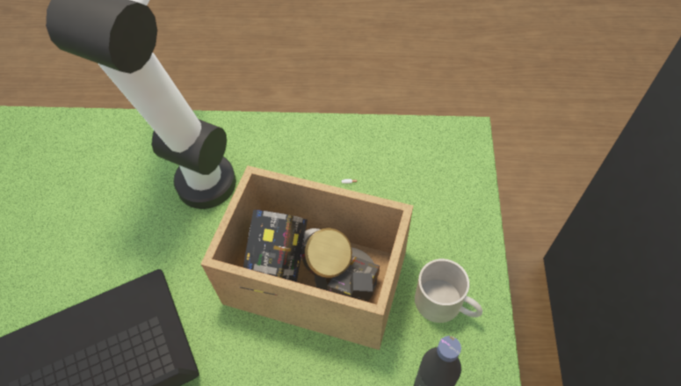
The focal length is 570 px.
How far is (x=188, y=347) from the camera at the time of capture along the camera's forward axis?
994 millimetres

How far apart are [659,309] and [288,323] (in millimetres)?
724

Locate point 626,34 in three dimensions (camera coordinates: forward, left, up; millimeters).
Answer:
(2408, -1207, 666)

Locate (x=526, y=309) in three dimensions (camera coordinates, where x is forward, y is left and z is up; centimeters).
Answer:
(176.6, -57.7, -36.2)

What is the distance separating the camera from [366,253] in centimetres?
109.4

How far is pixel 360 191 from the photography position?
46.27 inches

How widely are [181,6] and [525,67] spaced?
5.035ft

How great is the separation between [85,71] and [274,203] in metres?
1.692

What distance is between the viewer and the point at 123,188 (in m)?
1.193

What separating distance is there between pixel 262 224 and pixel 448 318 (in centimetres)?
36.9

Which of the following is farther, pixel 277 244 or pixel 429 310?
pixel 429 310

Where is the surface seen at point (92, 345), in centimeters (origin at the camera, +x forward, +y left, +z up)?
(100.0, 43.7, -26.8)

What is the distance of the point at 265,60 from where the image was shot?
7.810 feet

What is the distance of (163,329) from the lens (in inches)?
39.88

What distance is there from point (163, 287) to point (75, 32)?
504 millimetres

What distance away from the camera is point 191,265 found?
1.093 m

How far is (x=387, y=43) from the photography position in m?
2.416

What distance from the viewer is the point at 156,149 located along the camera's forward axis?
1.050 metres

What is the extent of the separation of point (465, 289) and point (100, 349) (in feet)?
2.120
